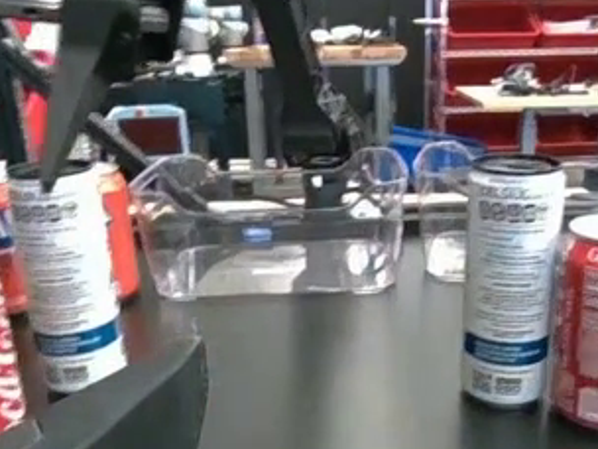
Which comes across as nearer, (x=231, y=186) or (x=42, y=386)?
(x=42, y=386)

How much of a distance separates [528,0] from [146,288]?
12.323ft

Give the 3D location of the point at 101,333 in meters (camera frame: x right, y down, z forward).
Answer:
(-0.134, 0.075, 0.446)

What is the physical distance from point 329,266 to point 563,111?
2621 millimetres

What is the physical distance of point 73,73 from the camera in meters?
0.260

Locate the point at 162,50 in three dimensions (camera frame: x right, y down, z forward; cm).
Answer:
(-6.3, -8.2, 30.8)

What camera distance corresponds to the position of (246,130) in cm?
298.1

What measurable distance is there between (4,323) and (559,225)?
0.325m

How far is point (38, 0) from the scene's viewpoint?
0.271 metres

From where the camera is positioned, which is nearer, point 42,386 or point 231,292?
point 42,386

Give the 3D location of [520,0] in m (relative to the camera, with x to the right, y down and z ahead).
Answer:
(1.332, -1.338, 3.763)

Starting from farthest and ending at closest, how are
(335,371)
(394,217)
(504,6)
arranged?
(504,6), (394,217), (335,371)

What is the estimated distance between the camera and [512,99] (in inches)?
121.06

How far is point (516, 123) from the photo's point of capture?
362.5 cm

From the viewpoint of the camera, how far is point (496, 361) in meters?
0.394

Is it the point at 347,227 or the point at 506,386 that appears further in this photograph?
the point at 347,227

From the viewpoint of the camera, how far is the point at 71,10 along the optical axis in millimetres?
257

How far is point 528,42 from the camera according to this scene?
3.738 meters

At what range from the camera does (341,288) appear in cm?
60.7

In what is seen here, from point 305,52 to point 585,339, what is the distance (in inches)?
16.14

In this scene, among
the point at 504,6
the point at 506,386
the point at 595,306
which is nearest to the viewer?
the point at 595,306

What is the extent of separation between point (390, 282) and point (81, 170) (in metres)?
0.310

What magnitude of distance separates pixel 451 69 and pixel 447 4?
14.76 inches
